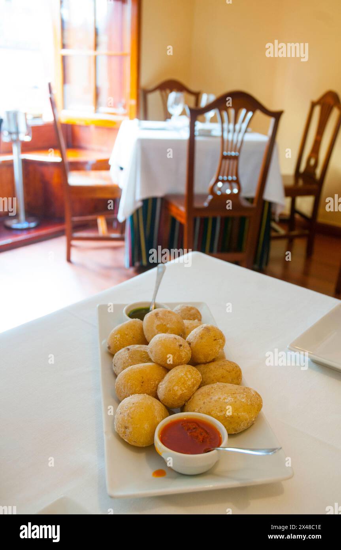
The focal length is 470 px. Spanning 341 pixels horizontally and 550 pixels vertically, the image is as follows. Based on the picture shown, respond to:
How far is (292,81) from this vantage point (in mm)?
3701

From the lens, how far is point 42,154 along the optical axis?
3.51 m

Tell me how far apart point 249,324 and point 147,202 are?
71.8 inches

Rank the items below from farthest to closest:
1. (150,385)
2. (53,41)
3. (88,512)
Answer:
(53,41) > (150,385) > (88,512)

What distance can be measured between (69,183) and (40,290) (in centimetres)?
69

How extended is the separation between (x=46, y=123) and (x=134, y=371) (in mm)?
3418

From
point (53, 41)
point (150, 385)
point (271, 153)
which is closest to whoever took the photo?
point (150, 385)

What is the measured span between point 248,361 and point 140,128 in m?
2.17

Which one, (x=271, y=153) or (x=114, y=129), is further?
(x=114, y=129)

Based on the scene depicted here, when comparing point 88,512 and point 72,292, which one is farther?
point 72,292

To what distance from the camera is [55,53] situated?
135 inches

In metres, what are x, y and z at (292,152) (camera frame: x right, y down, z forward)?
(1.02, -1.01, 3.88)

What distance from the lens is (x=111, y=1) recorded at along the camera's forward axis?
11.0 ft

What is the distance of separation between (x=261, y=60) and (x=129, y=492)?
3.90 m

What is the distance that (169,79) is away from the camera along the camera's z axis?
11.8 feet

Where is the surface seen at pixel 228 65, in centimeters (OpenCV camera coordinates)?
(48, -174, 389)

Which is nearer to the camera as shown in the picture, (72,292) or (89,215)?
(72,292)

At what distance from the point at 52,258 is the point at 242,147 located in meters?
1.34

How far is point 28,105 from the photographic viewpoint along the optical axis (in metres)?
3.62

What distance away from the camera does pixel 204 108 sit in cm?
217

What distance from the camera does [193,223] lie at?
2.48 metres

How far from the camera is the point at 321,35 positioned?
346 cm

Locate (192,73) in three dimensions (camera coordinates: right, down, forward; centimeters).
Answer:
(19, -176, 408)
